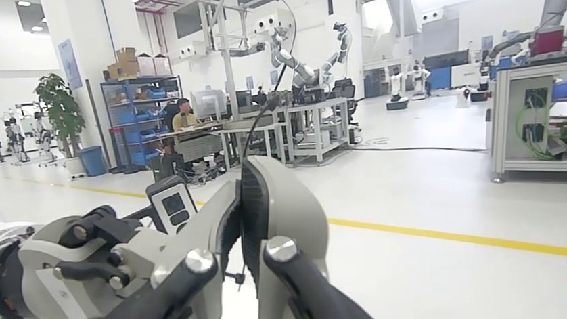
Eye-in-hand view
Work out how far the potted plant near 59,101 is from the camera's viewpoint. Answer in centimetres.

About 457.4 cm from the camera.

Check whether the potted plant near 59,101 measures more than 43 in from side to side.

no

